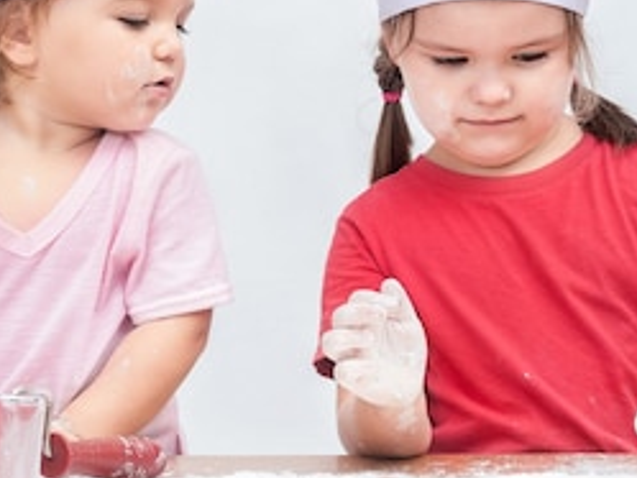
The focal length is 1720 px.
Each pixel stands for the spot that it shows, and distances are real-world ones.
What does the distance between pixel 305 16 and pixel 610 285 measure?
0.94 meters

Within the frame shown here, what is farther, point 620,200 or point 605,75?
point 605,75

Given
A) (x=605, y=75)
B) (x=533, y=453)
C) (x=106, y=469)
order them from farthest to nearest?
(x=605, y=75) > (x=533, y=453) > (x=106, y=469)

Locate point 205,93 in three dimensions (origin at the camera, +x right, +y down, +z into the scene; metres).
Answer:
(-0.15, -0.20, 2.30)

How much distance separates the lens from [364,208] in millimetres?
1518

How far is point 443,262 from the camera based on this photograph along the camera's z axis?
4.88 ft

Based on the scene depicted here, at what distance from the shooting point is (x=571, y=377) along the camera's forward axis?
1448mm

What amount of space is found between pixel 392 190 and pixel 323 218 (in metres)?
0.82

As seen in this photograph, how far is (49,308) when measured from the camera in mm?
1396

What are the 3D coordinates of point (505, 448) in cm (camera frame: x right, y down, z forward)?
(15, 17, 143)

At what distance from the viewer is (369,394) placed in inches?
47.0

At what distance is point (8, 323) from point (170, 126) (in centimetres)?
96

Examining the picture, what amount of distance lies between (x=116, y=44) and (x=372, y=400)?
0.37 m

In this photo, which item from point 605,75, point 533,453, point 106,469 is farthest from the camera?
point 605,75

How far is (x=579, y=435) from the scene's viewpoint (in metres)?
1.43

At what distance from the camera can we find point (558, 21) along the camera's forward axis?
4.52 feet

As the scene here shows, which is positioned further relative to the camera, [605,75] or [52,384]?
[605,75]

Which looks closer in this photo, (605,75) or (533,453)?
(533,453)

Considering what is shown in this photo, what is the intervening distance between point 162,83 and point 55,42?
9 cm

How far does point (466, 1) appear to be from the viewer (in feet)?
4.47

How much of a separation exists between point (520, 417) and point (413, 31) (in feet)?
1.08

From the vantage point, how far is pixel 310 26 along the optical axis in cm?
230

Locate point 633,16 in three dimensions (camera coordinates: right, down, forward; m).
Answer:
(0.42, -0.30, 2.31)
